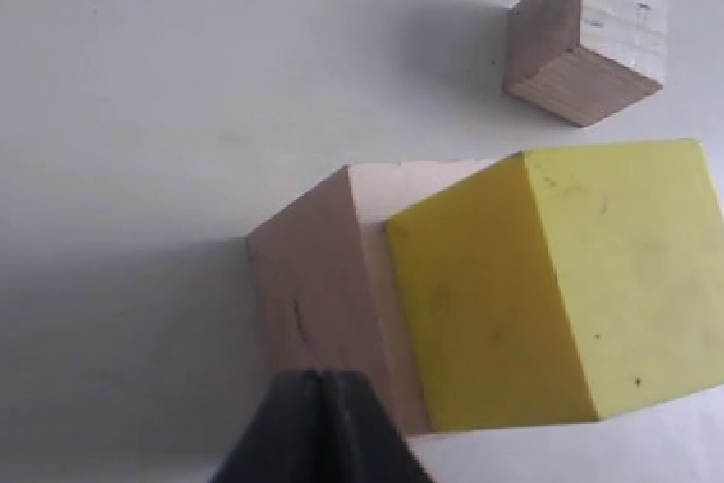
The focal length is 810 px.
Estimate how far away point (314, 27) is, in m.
0.339
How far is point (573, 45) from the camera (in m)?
0.339
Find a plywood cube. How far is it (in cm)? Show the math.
Pixel: (586, 35)
Edges: (515, 9), (664, 78)
Apparent span = √((664 - 515)² + (78 - 9)²) = 164 px
Actual span ≈ 7.5 cm
Distance = focal length · actual span / apparent span = 810 · 7.5 / 164 = 37.0 cm
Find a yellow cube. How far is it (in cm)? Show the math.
Pixel: (572, 286)
Edges: (536, 150), (606, 416)
Apparent span = √((606 - 536)² + (416 - 150)²) = 275 px
Actual span ≈ 5.8 cm
Distance = focal length · actual span / apparent span = 810 · 5.8 / 275 = 17.1 cm
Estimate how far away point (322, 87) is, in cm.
33.2
